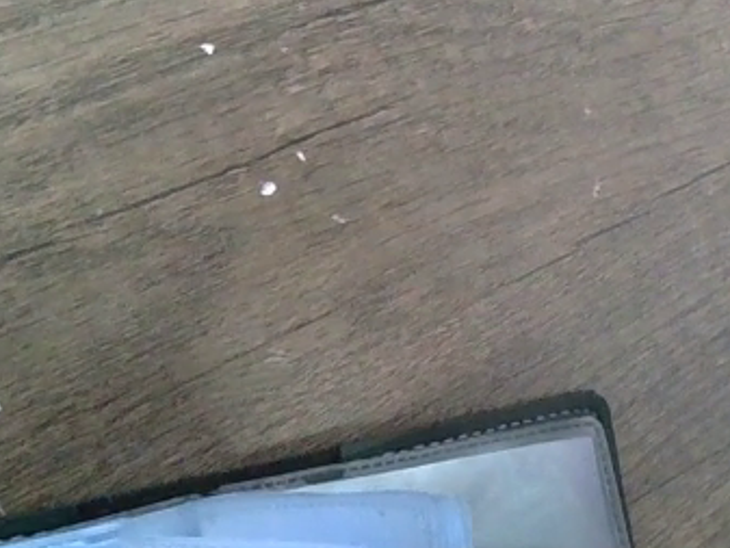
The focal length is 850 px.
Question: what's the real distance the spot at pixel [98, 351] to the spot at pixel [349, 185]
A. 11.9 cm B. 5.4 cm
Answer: B.

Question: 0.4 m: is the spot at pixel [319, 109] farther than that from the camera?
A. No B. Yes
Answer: A.

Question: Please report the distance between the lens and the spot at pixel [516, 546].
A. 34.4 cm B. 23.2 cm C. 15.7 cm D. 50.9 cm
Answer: C.

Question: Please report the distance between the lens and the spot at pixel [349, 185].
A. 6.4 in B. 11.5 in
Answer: A.

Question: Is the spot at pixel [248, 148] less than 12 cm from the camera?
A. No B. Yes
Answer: A.

